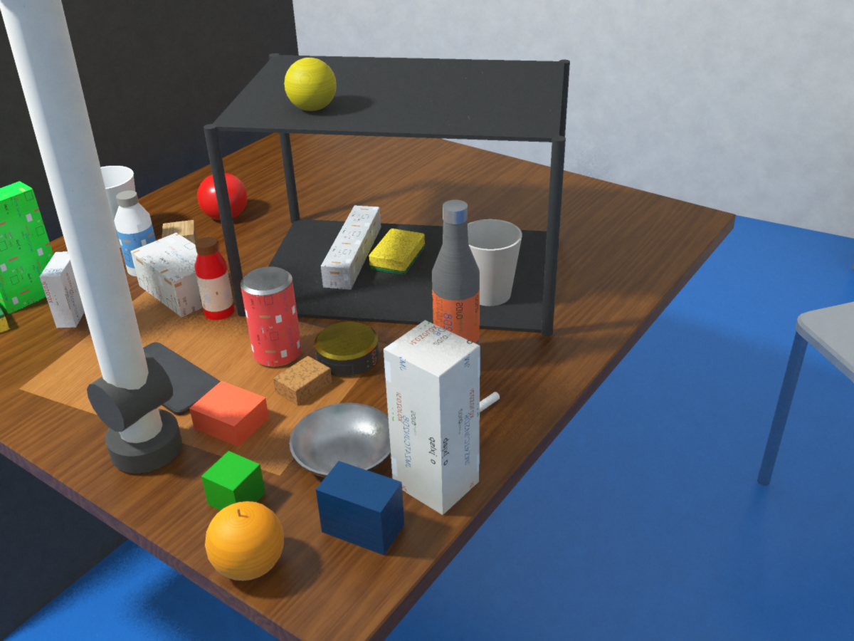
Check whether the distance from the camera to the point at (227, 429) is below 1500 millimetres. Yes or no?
Yes.
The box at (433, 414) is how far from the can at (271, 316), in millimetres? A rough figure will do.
Approx. 337 millimetres.
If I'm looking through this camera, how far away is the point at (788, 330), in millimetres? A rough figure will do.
Approx. 2532 millimetres.
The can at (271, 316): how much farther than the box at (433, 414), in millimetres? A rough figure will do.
Approx. 248 millimetres.
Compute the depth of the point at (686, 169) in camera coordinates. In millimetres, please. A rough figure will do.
Approx. 3105 millimetres.
